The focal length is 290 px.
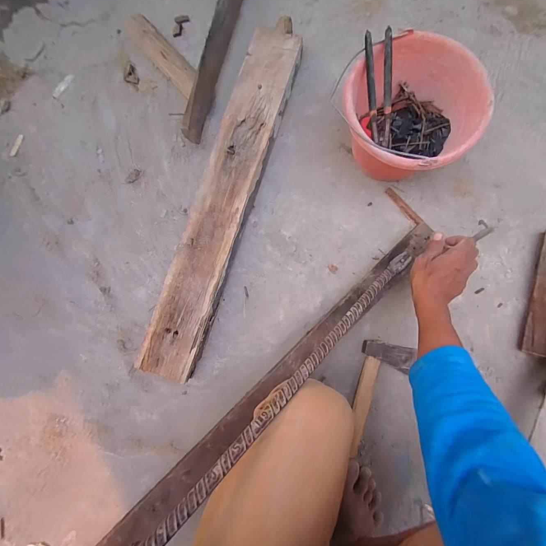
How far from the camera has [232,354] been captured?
607 mm

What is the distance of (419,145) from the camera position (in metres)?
0.546

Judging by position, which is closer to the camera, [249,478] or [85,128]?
[249,478]

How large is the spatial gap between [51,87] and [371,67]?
0.761 metres

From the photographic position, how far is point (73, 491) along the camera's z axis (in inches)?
23.49

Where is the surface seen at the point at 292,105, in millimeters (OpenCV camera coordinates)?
(46, -387, 662)

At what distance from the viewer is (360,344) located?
1.987 ft

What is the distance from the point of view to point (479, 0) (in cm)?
67.1

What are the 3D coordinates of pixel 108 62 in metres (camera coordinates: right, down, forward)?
(-0.408, -0.524, 0.709)

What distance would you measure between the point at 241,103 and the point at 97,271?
0.492 m

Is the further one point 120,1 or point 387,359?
point 120,1

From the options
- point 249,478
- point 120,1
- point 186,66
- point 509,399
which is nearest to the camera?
point 249,478

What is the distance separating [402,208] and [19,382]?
2.935 feet

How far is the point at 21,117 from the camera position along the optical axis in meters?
0.701

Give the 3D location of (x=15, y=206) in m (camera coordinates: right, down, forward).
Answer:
(-0.606, -0.156, 0.669)

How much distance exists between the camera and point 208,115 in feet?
2.169

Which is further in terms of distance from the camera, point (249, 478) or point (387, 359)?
point (387, 359)

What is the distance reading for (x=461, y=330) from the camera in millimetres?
591

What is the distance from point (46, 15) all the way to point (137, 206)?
57.8 centimetres

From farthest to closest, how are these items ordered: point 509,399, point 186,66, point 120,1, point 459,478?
point 120,1
point 186,66
point 509,399
point 459,478

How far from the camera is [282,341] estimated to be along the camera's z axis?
60.5 centimetres

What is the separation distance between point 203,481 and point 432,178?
680mm

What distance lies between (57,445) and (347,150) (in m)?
0.894
